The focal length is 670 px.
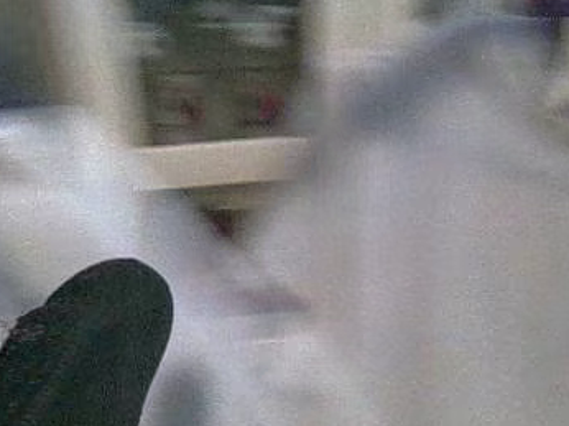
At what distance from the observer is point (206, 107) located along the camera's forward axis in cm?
91.8

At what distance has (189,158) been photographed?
35.89 inches

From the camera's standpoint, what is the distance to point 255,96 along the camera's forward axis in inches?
36.55

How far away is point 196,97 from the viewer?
0.909 meters

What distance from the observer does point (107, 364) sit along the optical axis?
0.257 ft

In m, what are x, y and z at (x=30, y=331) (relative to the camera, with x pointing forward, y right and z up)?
(0.075, -0.028, -0.013)

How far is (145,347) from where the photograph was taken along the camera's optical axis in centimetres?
9.0

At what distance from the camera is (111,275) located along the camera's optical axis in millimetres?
88

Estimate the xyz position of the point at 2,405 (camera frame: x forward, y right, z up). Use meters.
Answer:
(0.066, -0.027, -0.019)

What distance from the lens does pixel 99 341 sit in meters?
0.078

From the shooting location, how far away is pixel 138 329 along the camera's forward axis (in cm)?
8.8

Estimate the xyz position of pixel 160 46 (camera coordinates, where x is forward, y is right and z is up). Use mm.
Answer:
(870, -156, 210)
